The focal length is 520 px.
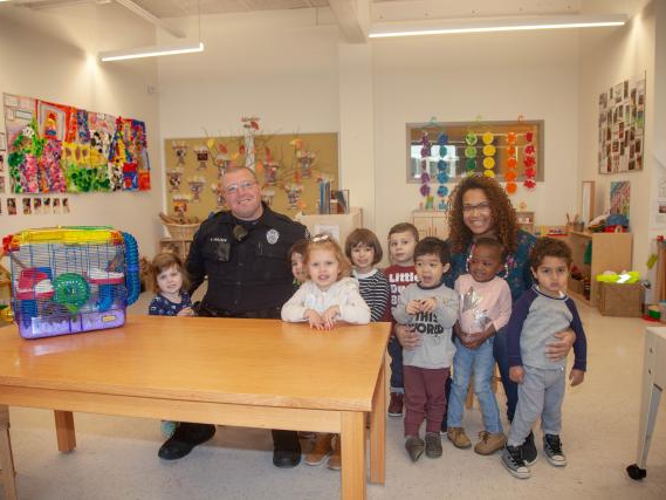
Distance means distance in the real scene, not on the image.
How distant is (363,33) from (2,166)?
165 inches

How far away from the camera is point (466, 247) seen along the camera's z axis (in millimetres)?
2508

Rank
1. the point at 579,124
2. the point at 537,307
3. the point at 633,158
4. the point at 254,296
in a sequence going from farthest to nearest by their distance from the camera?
the point at 579,124 > the point at 633,158 > the point at 254,296 > the point at 537,307

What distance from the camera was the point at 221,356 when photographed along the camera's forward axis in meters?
1.60

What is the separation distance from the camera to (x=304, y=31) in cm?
694

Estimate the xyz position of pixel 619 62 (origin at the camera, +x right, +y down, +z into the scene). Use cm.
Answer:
(300, -196, 541)

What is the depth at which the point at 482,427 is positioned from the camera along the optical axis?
269cm

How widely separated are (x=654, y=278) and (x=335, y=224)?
9.84ft

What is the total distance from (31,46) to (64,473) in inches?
179

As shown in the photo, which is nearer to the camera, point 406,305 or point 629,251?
point 406,305

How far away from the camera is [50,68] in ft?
17.7

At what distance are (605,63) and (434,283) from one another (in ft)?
15.9

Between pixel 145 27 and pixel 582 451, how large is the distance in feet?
23.2

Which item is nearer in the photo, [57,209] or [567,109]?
[57,209]

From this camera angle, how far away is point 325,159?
7070mm

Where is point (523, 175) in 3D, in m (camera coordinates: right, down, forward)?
(2.52, -0.99, 6.83)

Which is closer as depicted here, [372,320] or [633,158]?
[372,320]

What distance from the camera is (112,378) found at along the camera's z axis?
1.41 m

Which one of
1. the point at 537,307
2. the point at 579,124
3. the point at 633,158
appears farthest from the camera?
the point at 579,124

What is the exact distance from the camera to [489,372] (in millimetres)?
2383

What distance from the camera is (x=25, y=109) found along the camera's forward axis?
5022 millimetres

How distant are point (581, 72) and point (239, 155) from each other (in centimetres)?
459

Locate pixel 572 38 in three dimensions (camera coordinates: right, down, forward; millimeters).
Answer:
(3020, -2667, 6514)
